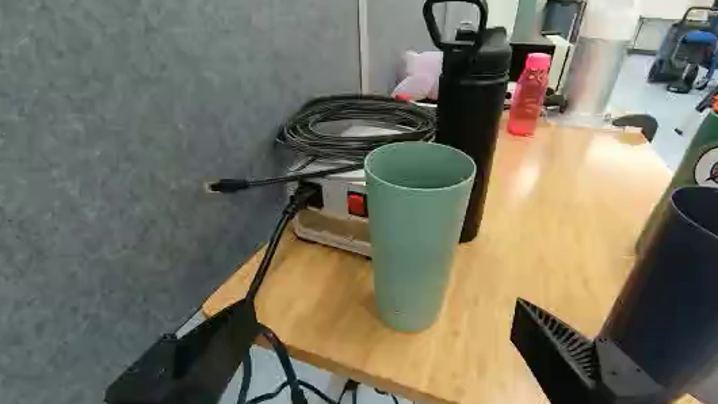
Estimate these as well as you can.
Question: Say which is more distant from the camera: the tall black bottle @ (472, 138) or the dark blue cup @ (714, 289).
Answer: The farther one is the tall black bottle.

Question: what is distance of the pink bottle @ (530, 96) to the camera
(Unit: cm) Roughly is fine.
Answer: I'd estimate 74 centimetres.

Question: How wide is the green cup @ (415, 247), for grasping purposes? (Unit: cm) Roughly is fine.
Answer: About 7 centimetres across.

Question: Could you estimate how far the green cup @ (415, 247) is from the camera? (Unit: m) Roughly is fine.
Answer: The camera is 0.25 metres from the green cup @ (415, 247).

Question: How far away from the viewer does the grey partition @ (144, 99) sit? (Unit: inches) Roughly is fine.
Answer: Depth: 12 inches.

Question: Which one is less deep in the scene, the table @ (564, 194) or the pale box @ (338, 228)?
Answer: That would be the pale box.

